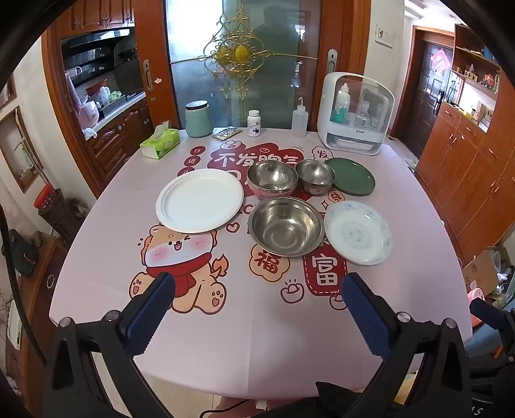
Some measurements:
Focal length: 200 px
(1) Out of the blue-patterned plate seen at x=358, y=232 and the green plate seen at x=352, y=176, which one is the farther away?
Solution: the green plate
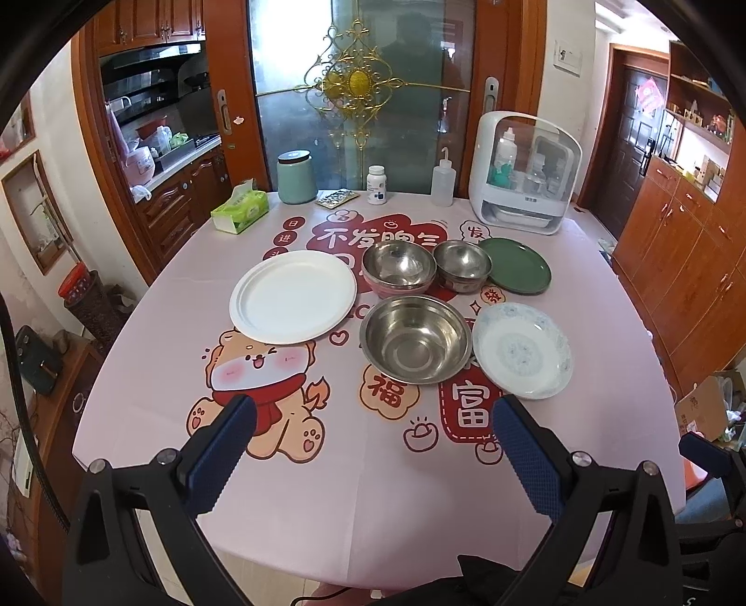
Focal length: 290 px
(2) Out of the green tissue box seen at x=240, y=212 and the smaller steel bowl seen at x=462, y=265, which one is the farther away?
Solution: the green tissue box
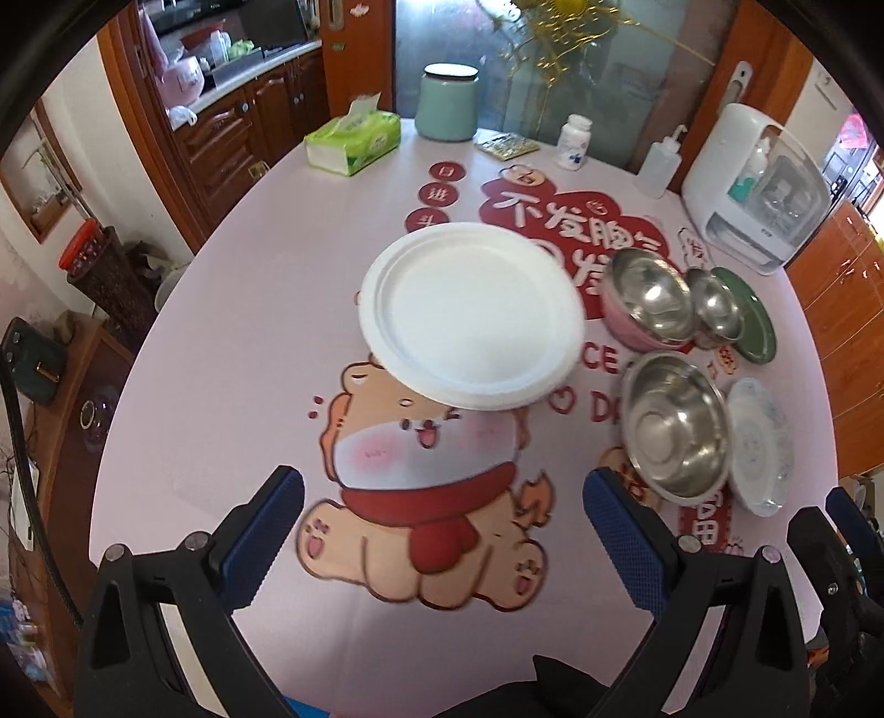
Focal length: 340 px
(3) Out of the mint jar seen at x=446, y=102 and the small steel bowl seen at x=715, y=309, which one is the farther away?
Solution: the mint jar
